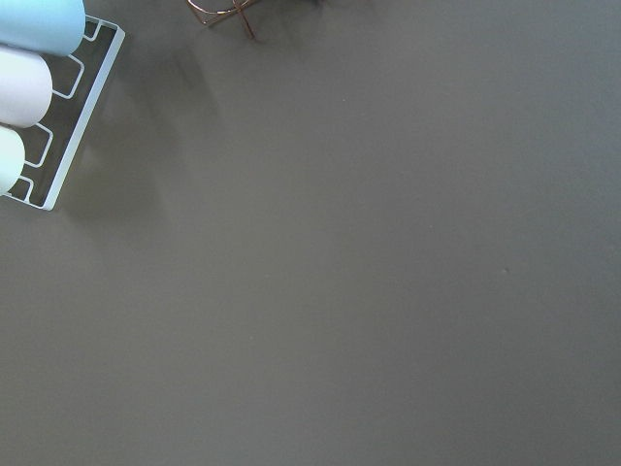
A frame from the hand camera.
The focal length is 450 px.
<question>camera to the surface at x=265, y=438 distance pls
Answer in cm. Answer in JSON.</question>
<answer>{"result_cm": 45.0}</answer>
<question>Straight-line distance, the surface at x=558, y=131 to the surface at x=267, y=57? Answer in cm. Answer in JSON.</question>
<answer>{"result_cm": 31.3}</answer>
<question>What's the depth of the surface at x=602, y=249 in this frame? Answer in cm. Answer in JSON.</question>
<answer>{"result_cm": 42.7}</answer>
<question>What's the 3D distance the surface at x=128, y=383 to the surface at x=602, y=249? Answer in cm. Answer in JSON.</question>
<answer>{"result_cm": 49.3}</answer>
<question>distance from camera to the surface at x=128, y=383? Answer in cm. Answer in JSON.</question>
<answer>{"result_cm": 47.8}</answer>
